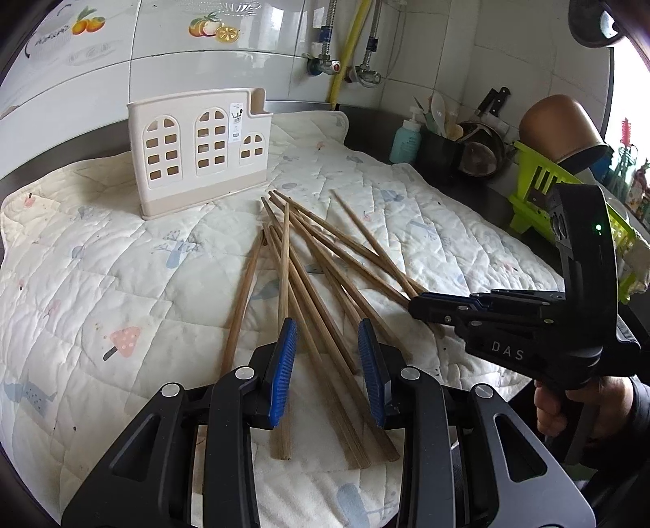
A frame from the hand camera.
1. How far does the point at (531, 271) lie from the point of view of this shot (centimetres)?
Approximately 29.4 cm.
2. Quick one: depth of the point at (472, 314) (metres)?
About 0.139 m from the camera.
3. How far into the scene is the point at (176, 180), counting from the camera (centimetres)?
Estimated at 24.6 cm.
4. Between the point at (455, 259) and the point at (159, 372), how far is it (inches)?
My estimate is 12.4 in.
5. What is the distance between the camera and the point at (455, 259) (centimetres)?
Depth: 27.8 cm.
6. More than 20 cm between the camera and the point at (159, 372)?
No.
